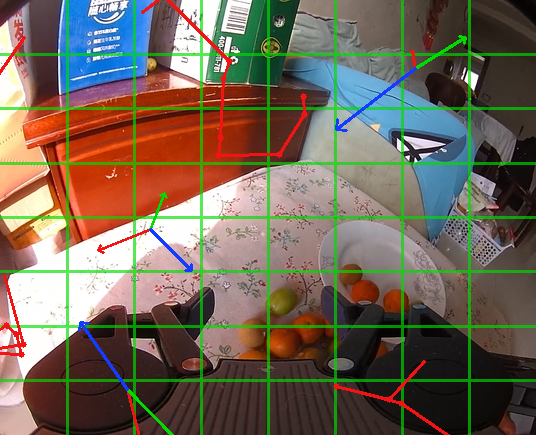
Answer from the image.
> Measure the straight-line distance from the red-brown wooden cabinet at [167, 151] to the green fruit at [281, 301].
23.0 cm
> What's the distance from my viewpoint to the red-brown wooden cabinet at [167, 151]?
29.3 cm
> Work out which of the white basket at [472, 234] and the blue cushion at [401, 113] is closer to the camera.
the blue cushion
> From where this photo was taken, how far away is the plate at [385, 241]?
36.1 cm
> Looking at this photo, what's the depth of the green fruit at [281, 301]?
24.4 cm
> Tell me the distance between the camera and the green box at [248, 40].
23.9 cm
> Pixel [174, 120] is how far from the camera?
27.0 cm
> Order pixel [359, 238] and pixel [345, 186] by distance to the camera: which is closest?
pixel [359, 238]
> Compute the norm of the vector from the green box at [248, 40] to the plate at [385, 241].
34.6 cm
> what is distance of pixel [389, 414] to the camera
4.0 cm
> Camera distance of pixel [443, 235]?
108.4 cm
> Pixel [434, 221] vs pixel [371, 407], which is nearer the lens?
pixel [371, 407]
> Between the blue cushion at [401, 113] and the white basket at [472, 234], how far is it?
101.5 cm
